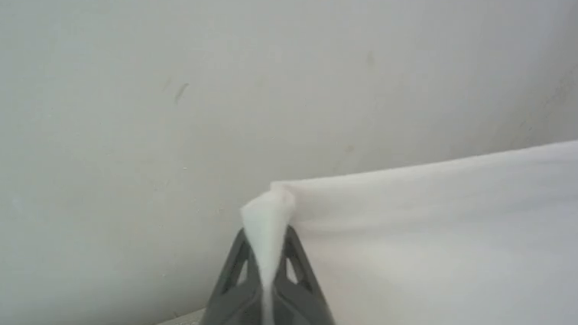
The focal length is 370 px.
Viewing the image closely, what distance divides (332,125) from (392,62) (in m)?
0.073

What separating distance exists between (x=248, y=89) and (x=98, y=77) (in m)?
0.105

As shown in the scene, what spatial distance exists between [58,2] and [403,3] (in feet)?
0.787

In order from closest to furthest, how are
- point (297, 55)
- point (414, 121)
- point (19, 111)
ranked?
point (19, 111) → point (297, 55) → point (414, 121)

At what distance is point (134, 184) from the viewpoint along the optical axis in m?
0.305

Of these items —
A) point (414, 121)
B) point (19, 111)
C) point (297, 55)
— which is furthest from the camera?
point (414, 121)

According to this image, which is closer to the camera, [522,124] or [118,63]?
[118,63]

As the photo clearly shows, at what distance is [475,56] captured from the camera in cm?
36.5

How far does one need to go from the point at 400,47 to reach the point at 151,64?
200mm

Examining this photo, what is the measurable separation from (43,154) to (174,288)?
6.96 inches

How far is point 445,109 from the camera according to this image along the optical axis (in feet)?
1.274

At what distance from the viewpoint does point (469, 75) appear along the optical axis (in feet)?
1.230

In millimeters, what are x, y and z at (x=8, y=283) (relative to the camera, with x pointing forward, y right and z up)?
(294, -235, -100)

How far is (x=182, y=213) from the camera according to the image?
0.339m

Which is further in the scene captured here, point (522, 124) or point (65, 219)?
point (522, 124)

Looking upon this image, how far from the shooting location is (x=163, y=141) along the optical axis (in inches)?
11.58

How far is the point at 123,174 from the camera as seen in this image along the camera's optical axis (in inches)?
11.69

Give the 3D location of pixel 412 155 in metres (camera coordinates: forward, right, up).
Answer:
(0.408, 0.132, 0.007)

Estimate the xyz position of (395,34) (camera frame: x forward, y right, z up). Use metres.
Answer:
(0.320, 0.086, 0.104)

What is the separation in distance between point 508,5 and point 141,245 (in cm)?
39.3

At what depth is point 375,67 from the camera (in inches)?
13.02

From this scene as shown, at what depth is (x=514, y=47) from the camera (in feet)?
1.231

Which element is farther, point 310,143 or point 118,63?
point 310,143
